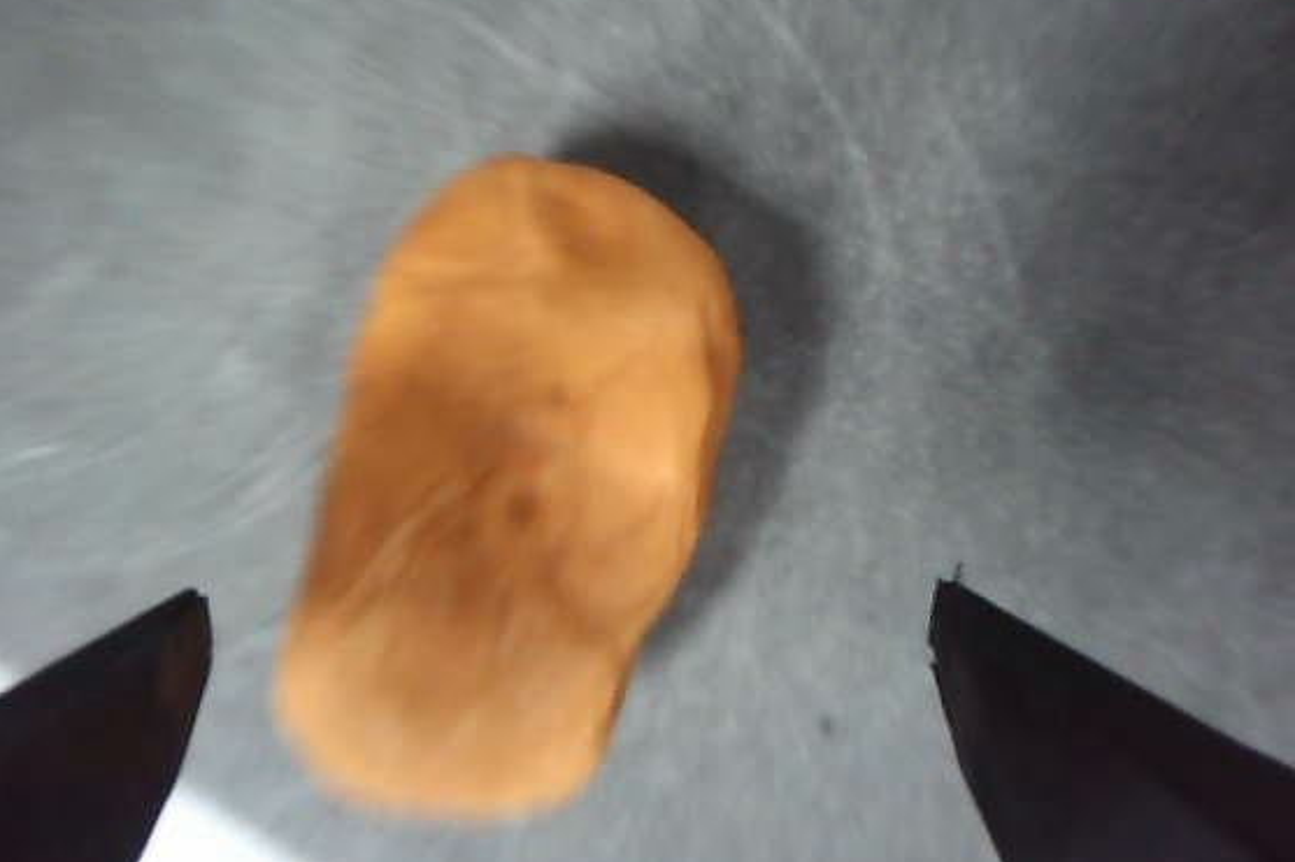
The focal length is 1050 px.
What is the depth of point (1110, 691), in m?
0.10
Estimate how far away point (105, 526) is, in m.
0.19
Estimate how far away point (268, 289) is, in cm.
18.0
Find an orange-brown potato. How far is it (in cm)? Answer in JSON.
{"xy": [547, 349], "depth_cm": 12.4}
